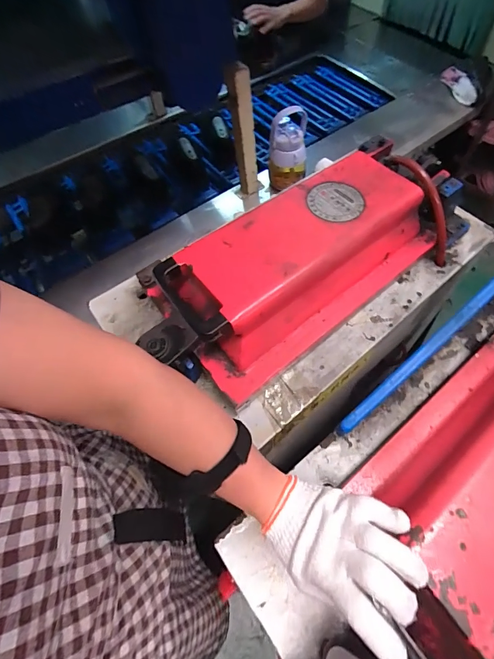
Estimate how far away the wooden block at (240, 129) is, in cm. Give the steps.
Opposite edges: (236, 62), (248, 196)
Real size ≈ 33.4 cm
Size in the image = √((248 − 236)² + (196 − 62)²) = 135 px
Focal length ≈ 350 px
Distance = focal length × real size ÷ size in the image = 350 × 33.4 ÷ 135 = 86.6 cm
